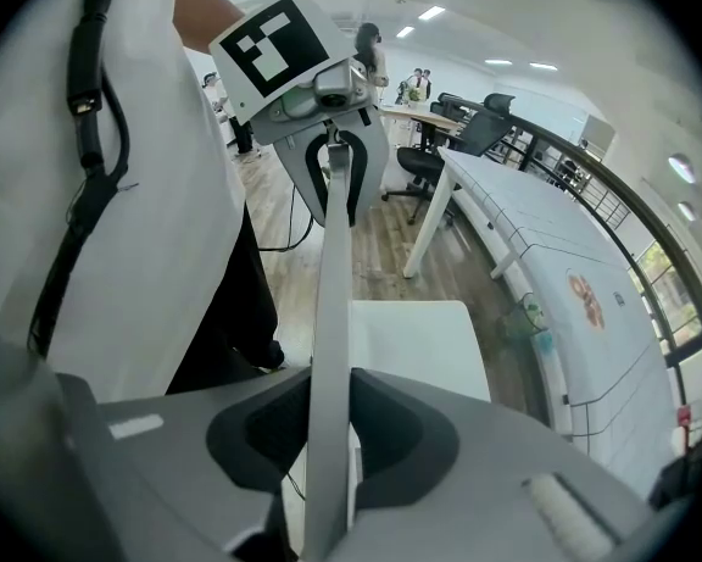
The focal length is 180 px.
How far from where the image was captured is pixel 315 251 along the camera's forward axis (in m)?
1.258

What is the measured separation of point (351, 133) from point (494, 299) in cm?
140.3

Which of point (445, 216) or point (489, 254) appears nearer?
point (489, 254)

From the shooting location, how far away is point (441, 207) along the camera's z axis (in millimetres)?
736

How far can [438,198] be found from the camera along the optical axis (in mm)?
708

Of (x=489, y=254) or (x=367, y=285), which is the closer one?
(x=367, y=285)

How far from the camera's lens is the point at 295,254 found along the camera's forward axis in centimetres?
123.3

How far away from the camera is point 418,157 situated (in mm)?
1296

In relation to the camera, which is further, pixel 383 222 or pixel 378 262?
pixel 383 222

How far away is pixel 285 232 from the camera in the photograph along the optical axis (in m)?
1.365

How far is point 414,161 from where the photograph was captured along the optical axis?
123.3 cm

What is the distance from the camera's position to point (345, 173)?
0.586ft

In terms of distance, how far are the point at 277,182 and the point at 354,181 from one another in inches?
84.80

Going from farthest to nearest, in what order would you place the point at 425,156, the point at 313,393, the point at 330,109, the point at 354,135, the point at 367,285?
1. the point at 425,156
2. the point at 367,285
3. the point at 354,135
4. the point at 330,109
5. the point at 313,393

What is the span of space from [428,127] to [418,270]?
1297mm

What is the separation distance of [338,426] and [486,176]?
0.714m

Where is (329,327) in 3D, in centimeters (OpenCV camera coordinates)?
(-1.2, 2.7, 10.3)

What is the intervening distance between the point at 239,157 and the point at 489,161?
11.385ft

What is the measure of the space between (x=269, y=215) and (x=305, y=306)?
983mm

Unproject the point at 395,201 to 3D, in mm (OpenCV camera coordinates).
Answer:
(439, -768, 1695)

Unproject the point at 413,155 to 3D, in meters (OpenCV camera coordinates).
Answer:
(0.531, -1.032, 1.319)

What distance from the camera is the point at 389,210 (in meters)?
1.600

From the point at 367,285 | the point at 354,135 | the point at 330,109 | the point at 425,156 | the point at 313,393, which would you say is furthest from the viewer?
the point at 425,156
